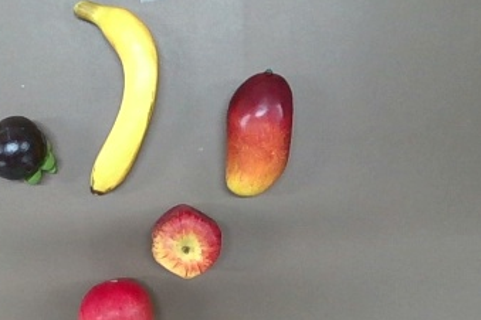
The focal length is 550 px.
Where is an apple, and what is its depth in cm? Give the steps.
Position in the image: (186, 240)
Endpoints: (157, 223), (215, 261)
Span in the image = √((215 − 157)² + (261 − 223)²) = 69 px
Physical span ≈ 6.6 cm
Depth = focal length × physical span / span in the image = 550 × 6.6 / 69 = 52.6 cm
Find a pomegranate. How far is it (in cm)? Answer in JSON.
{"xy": [117, 319], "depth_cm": 53.5}
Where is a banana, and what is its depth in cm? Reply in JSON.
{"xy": [131, 96], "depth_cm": 53.1}
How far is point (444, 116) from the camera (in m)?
0.562
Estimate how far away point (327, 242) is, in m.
0.583
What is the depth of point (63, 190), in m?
0.578
